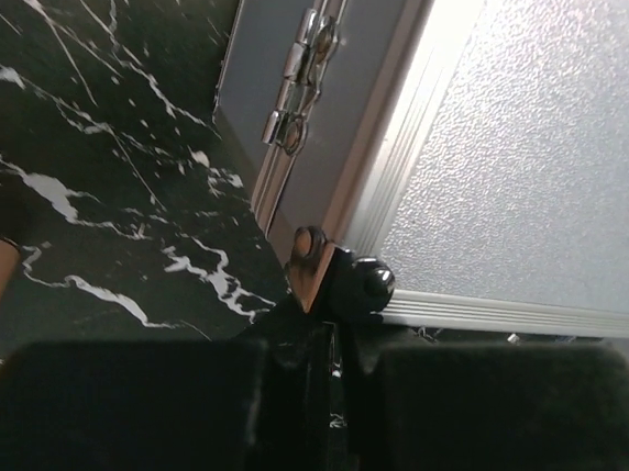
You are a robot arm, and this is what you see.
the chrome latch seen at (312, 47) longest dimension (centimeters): 3
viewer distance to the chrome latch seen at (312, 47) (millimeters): 103
